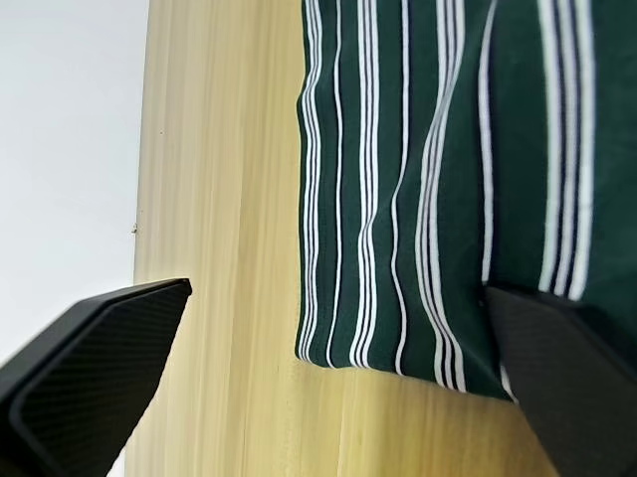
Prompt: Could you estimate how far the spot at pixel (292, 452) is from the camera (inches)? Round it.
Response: around 7 in

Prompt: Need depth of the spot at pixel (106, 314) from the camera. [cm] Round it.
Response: around 6 cm

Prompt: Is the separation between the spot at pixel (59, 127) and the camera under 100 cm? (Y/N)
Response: Y

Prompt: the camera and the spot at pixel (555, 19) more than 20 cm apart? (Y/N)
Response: N

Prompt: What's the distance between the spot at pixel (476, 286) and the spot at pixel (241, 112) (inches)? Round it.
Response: around 8 in

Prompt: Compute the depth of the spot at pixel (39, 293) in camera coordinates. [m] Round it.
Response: around 0.51 m

